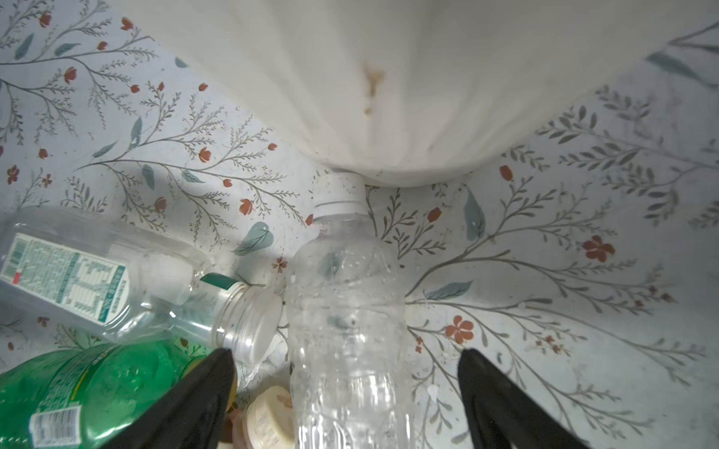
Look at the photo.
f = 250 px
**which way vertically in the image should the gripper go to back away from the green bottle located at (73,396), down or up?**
up

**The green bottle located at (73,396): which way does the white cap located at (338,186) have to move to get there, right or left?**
left

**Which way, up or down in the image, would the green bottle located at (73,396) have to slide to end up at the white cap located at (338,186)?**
up

